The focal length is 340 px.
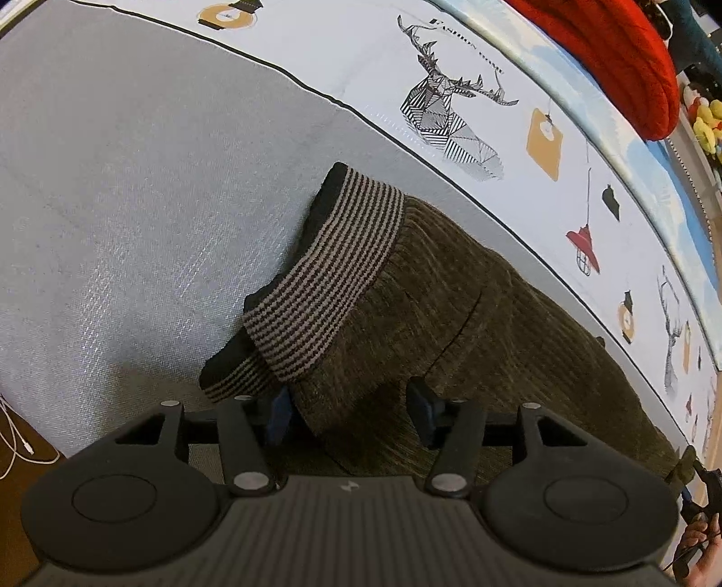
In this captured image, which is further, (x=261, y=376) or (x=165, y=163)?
(x=165, y=163)

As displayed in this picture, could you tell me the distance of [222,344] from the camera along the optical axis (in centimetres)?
19.0

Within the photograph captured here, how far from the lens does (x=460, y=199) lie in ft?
0.897

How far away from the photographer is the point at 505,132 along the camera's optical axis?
0.319 metres

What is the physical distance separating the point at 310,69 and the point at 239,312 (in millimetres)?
222

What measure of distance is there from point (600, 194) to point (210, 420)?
54.5 cm

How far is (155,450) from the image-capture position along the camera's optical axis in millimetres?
63

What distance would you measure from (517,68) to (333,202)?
0.450m

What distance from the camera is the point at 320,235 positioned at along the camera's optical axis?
0.156 m

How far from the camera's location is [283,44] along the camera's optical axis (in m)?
0.242

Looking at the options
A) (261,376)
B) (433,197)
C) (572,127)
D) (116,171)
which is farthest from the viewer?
(572,127)

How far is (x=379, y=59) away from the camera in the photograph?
27.6 cm

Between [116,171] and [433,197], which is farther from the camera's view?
[433,197]

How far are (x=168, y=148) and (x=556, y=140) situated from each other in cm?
45.8

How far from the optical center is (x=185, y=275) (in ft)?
0.618

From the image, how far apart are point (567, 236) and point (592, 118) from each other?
34.0cm

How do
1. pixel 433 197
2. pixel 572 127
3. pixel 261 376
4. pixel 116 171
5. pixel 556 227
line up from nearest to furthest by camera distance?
pixel 261 376 < pixel 116 171 < pixel 433 197 < pixel 556 227 < pixel 572 127

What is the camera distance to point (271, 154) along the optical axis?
22.1 cm

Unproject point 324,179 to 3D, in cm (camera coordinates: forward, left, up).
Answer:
(22.3, 2.0, 8.5)

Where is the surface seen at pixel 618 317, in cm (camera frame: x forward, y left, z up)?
(34.6, -35.6, -2.0)

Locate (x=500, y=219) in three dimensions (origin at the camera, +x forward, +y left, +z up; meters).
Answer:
(0.287, -0.138, 0.077)

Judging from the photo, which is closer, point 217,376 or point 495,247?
point 217,376
